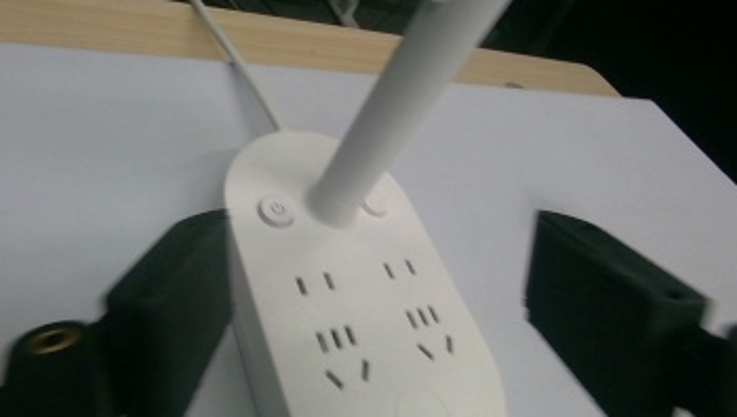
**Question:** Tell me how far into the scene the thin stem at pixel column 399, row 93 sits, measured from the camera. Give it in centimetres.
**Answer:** 15.7 cm

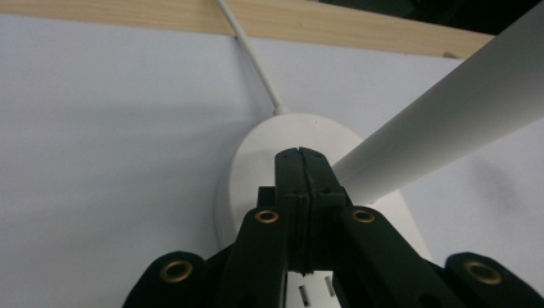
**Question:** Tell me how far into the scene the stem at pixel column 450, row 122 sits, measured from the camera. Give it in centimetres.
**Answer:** 7.3 cm

